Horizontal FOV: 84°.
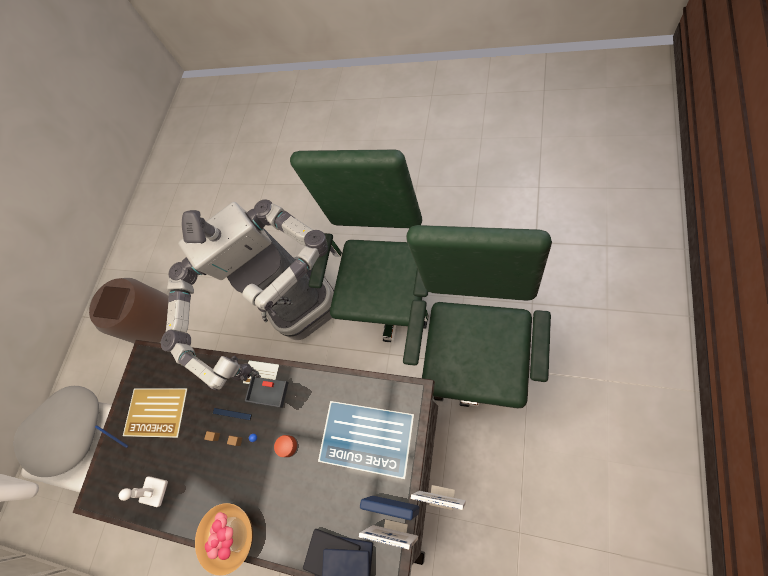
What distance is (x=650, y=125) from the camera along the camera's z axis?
10.116 feet

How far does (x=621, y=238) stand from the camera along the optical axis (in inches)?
111.66

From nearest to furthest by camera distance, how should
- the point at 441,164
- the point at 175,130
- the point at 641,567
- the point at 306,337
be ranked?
1. the point at 641,567
2. the point at 306,337
3. the point at 441,164
4. the point at 175,130

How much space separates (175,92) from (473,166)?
3.278 metres

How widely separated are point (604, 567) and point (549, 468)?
519mm

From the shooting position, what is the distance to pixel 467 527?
8.007ft

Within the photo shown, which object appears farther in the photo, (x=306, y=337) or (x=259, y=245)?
(x=306, y=337)

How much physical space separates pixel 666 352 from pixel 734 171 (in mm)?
1048

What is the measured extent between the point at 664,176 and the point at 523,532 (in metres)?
2.471

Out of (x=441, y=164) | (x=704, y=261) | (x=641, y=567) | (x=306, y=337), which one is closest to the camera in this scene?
(x=641, y=567)

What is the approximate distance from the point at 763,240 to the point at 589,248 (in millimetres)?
992

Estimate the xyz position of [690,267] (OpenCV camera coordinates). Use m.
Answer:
(1.910, -0.128, 2.662)

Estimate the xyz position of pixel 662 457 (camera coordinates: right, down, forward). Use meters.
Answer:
(1.531, 0.932, 2.349)

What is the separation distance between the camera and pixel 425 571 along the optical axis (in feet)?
7.907

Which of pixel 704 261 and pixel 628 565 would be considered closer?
pixel 628 565

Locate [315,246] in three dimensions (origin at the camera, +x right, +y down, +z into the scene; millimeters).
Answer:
(-314, -190, 1961)

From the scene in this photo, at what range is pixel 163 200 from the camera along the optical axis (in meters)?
3.929

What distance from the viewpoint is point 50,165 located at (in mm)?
3310

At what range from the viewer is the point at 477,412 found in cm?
265.0

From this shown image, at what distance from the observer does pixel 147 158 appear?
4.179m

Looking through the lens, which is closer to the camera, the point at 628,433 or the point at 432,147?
the point at 628,433

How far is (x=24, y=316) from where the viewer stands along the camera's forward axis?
321.3 centimetres

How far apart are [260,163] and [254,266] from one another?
1.784 meters
